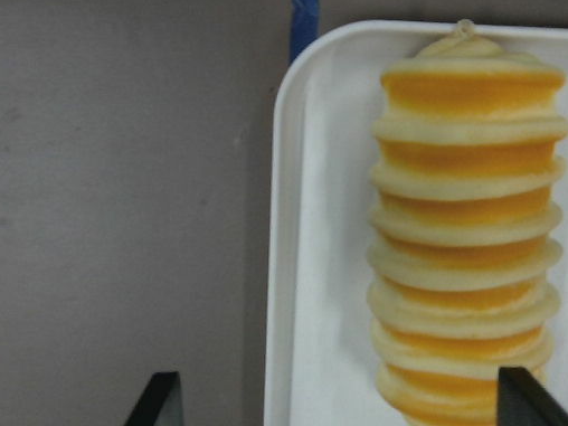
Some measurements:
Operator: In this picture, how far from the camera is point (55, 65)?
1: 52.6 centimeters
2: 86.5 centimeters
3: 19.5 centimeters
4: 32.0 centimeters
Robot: 3: 19.5 centimeters
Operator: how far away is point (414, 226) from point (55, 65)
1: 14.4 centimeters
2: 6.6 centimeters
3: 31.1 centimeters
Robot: 1: 14.4 centimeters
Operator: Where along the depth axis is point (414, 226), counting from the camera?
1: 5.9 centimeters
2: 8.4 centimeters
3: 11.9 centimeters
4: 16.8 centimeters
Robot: 4: 16.8 centimeters
